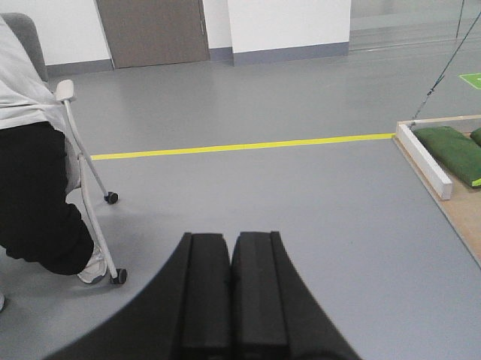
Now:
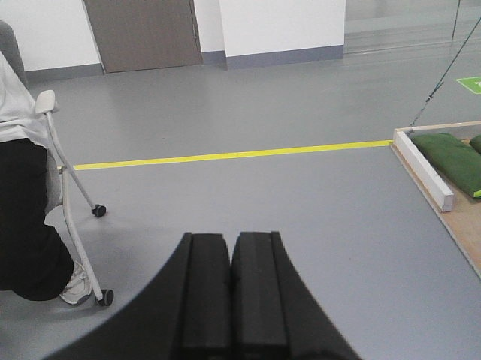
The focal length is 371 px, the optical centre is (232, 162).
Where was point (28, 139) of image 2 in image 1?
[48, 122]
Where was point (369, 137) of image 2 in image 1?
[372, 130]
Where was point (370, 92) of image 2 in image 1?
[375, 87]
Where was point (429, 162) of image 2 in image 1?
[430, 153]
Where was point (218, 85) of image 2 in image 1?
[225, 81]
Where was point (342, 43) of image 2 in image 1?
[347, 40]
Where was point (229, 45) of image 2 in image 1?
[236, 42]
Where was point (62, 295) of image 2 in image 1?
[78, 274]
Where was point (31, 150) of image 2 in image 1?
[51, 133]
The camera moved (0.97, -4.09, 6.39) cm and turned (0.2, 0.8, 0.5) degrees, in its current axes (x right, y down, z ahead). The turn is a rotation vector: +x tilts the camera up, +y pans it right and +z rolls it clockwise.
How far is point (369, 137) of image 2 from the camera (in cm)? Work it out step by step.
In image 1: (372, 130)
Lens distortion: small
Corrected for the turn = (372, 130) rotated by (-0.2, -0.8, -0.5) degrees = (366, 130)
Disparity in y = 130 − 137 = -7 px, too small to triangulate
Estimated depth ≈ 192.9 cm
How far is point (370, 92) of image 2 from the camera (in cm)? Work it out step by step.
In image 1: (375, 87)
Lens distortion: small
Corrected for the turn = (375, 87) rotated by (-0.2, -0.8, -0.5) degrees = (368, 88)
Disparity in y = 88 − 92 = -4 px, too small to triangulate
Estimated depth ≈ 239.8 cm
